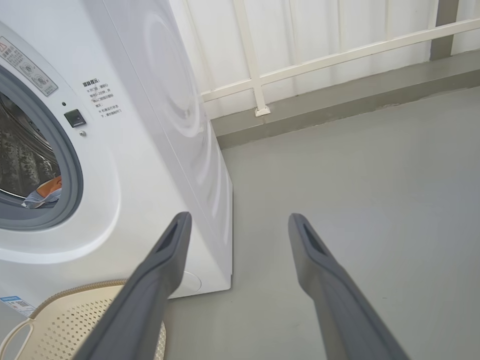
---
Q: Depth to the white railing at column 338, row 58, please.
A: about 40.2 in
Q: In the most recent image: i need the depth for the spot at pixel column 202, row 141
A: about 22.4 in
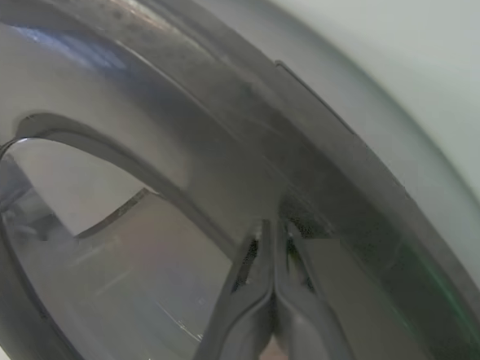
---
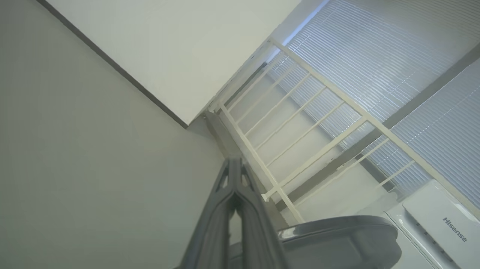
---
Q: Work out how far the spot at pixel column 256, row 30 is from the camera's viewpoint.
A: about 40.1 in
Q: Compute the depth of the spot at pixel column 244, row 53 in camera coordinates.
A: about 42.4 in
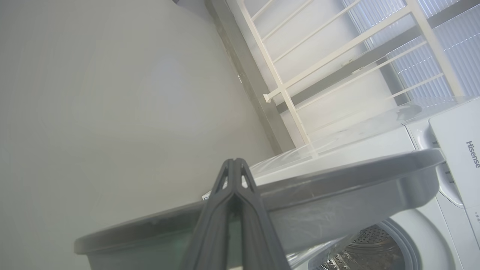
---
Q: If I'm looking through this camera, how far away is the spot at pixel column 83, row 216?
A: about 17.0 in
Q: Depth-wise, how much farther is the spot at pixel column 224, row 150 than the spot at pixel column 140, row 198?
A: about 12.3 in
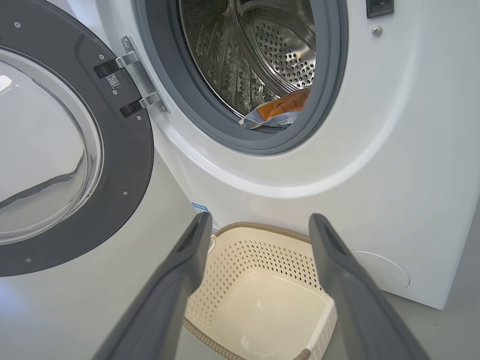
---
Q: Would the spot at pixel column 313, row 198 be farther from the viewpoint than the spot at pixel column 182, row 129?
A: nope
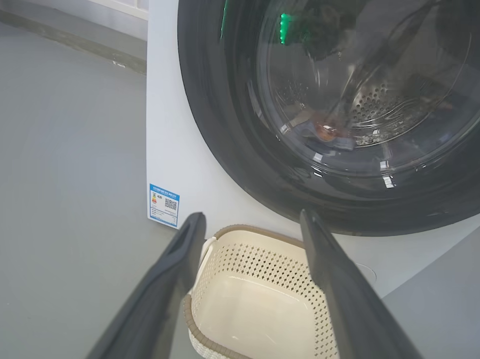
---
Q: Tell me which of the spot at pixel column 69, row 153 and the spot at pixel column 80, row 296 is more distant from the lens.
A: the spot at pixel column 69, row 153
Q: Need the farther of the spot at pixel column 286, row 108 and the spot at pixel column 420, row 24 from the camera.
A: the spot at pixel column 286, row 108
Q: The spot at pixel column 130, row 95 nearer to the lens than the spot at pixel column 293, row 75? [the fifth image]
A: yep
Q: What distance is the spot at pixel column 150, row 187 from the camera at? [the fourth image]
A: about 22.7 in
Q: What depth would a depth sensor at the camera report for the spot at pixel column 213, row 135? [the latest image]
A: about 14.1 in
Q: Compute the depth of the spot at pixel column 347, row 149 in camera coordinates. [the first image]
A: about 33.1 in
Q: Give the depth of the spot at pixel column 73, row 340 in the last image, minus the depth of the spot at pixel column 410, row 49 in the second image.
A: 11.1 in
